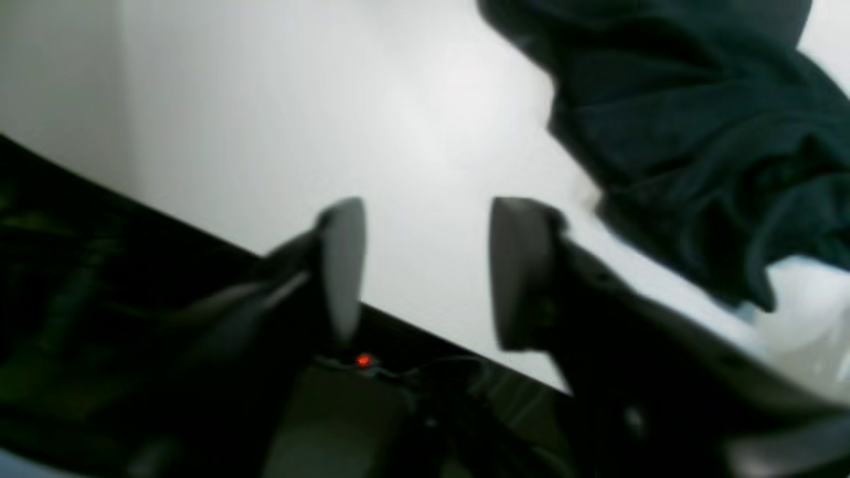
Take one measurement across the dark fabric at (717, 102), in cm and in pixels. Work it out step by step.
Physical size ≈ 14.8 cm
Edges: (593, 176), (800, 54)
Apparent size = sqrt((800 - 593)^2 + (176 - 54)^2) = 240 px
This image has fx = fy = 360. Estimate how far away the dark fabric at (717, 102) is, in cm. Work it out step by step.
Distance from the camera = focal length * physical size / apparent size = 360 * 14.8 / 240 = 22.2 cm
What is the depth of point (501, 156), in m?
0.218
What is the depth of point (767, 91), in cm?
21.2
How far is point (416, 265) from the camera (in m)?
0.200
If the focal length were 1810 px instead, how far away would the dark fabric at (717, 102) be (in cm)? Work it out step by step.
Distance from the camera = focal length * physical size / apparent size = 1810 * 14.8 / 240 = 111.6 cm
